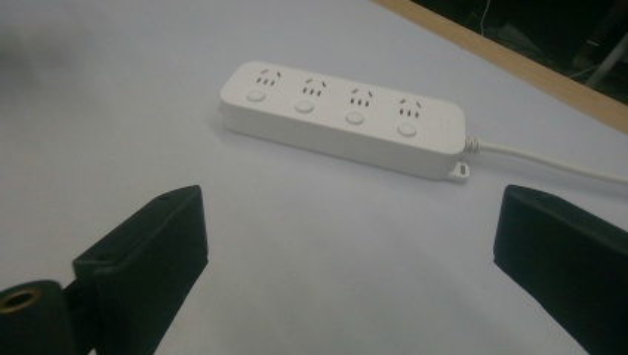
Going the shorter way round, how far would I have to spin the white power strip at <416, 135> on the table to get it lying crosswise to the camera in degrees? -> 15
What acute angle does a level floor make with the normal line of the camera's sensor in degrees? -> 50
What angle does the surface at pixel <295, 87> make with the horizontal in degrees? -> 0
